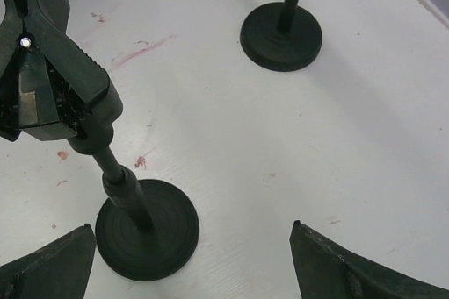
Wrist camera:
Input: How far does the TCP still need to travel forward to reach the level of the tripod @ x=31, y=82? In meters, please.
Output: 0.02
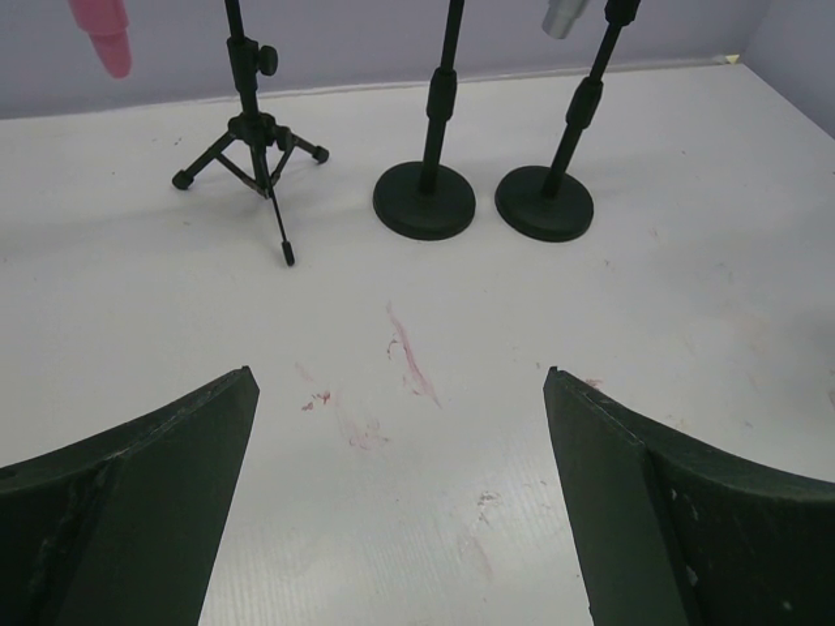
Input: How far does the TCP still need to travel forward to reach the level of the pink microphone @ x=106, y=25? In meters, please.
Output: 0.28
